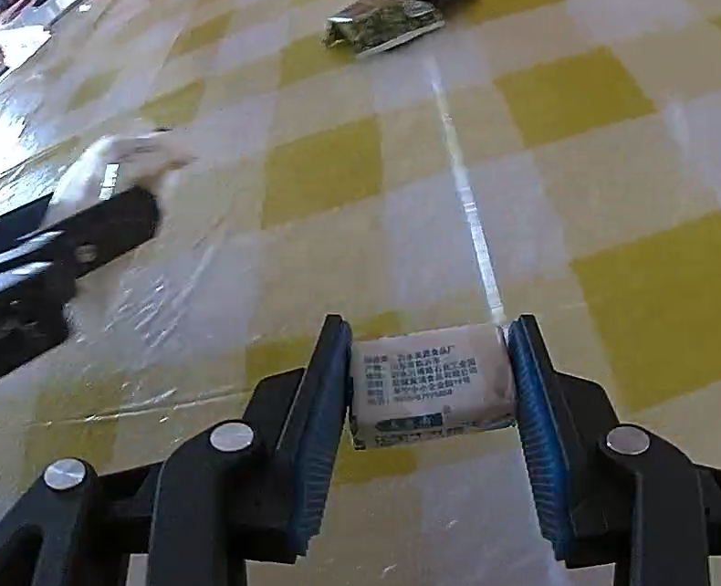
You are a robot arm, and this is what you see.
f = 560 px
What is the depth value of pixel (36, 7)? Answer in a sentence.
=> Pixel (36, 7) is at a depth of 3.076 m.
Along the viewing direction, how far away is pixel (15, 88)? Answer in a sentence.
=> The z-distance from the camera to pixel (15, 88) is 0.573 m.
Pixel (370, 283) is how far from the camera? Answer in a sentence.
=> The distance from the camera to pixel (370, 283) comes out to 0.193 m.
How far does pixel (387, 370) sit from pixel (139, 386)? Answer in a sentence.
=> distance from pixel (139, 386) to pixel (387, 370) is roughly 0.128 m
